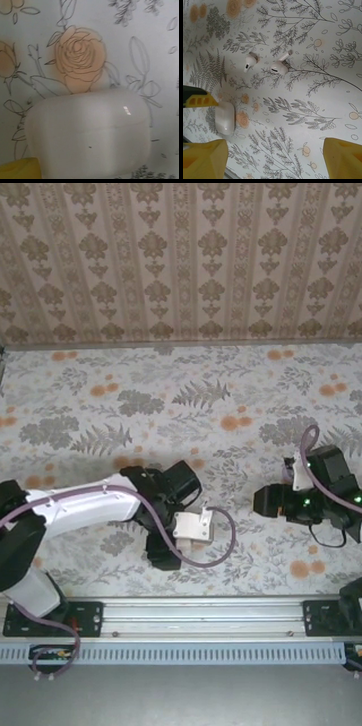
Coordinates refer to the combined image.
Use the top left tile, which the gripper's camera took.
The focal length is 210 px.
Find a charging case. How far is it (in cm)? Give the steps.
Location: (88, 135)
Edges: (82, 93), (95, 178)
Span in pixels = sqrt((95 - 82)**2 + (178 - 93)**2) = 86 px
Actual span ~ 4.1 cm
Distance = focal length * actual span / span in pixels = 210 * 4.1 / 86 = 10.0 cm
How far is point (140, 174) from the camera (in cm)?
12.4
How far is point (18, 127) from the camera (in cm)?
11.1
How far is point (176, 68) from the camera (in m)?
0.112
